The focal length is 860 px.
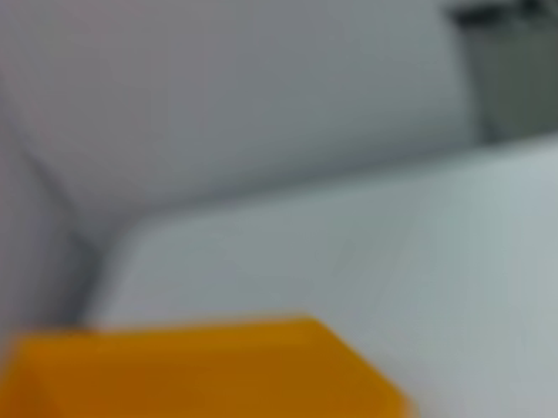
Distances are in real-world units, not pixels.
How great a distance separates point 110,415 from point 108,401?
0.038 ft

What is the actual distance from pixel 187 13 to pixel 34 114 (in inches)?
6.67

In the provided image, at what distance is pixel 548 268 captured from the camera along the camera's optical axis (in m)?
0.558

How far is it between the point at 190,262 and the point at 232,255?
3.6 cm

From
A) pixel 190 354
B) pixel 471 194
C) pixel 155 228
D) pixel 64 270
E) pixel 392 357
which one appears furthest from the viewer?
pixel 64 270

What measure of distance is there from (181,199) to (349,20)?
0.226m

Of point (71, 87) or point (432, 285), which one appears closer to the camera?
point (432, 285)

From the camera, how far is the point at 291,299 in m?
0.612

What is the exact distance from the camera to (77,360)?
477 mm

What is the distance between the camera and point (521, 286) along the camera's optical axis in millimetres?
552

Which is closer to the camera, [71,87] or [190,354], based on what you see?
[190,354]

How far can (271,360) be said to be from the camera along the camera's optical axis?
1.454 feet

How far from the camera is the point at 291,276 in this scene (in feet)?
2.078

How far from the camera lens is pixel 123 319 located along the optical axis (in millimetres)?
656

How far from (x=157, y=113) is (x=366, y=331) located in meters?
0.313

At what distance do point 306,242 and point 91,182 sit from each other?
251 mm

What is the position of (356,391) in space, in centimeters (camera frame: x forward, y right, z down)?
(44.0, 3.9, 9.3)

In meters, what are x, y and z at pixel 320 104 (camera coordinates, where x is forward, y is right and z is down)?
(0.761, 0.037, -0.092)

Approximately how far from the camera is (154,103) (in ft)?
2.511

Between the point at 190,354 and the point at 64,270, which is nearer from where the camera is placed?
the point at 190,354

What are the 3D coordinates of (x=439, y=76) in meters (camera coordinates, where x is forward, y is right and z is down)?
(0.745, 0.139, -0.116)

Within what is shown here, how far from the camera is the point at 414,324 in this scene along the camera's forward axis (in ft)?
1.816

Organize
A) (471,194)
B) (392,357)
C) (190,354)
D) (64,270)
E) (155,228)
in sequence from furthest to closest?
(64,270) → (155,228) → (471,194) → (392,357) → (190,354)
